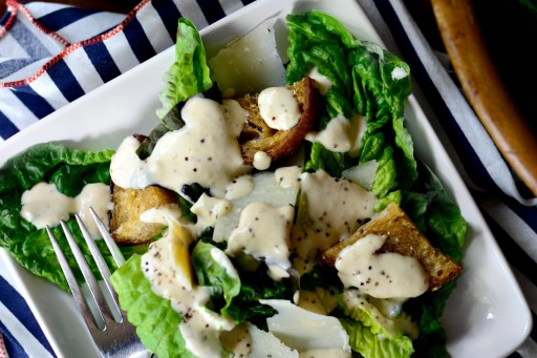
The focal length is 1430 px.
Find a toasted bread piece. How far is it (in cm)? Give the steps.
Location: (402, 245)
Endpoints: (358, 230), (460, 266)
Span in pixels = √((460 − 358)² + (266 − 230)²) = 108 px
True span ≈ 4.9 cm
Distance = focal length × true span / span in pixels = 1430 × 4.9 / 108 = 64.9 cm
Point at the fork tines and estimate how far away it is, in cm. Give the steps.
Location: (91, 282)
Endpoints: (76, 215), (104, 329)
Span in pixels = √((104 − 76)² + (329 − 215)²) = 117 px
True span ≈ 5.4 cm
Distance = focal length × true span / span in pixels = 1430 × 5.4 / 117 = 66.0 cm
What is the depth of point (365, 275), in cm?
64.8
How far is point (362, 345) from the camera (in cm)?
65.4
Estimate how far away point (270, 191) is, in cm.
64.8
